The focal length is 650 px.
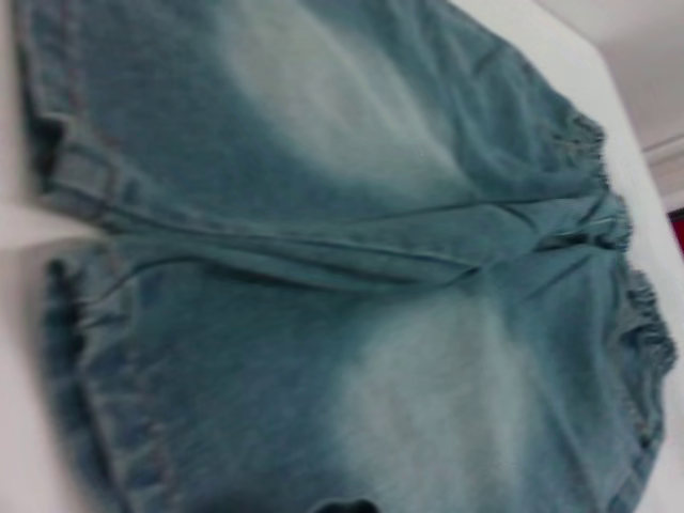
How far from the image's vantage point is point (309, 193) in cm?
26.5

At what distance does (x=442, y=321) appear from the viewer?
11.73 inches

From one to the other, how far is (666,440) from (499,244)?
0.943 ft

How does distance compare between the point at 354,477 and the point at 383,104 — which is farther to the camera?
the point at 383,104

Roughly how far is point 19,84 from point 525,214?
0.240 meters

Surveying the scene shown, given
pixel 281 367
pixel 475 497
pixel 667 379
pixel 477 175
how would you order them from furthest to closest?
1. pixel 667 379
2. pixel 477 175
3. pixel 475 497
4. pixel 281 367

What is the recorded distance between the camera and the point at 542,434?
33.3cm

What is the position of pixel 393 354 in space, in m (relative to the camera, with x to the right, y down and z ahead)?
(0.024, 0.039, 0.264)

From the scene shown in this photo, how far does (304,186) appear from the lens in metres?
0.264

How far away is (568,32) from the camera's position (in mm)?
695

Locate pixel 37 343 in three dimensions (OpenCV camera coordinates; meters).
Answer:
(-0.074, 0.021, 0.165)

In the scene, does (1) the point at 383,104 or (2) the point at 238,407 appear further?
(1) the point at 383,104

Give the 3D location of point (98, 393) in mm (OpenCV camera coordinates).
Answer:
(-59, 34, 166)

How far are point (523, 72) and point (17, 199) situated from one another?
16.36 inches

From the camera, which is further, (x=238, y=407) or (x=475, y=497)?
(x=475, y=497)

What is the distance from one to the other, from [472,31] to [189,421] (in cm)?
36.7

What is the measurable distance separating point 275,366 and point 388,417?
0.196 feet

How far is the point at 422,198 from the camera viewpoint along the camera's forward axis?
1.086 ft

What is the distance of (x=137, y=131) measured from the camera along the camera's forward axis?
0.685 feet

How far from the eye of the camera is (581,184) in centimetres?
46.6

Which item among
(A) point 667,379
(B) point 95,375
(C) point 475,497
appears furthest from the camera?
(A) point 667,379

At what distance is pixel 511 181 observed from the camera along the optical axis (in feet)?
1.340

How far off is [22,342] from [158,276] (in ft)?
0.127
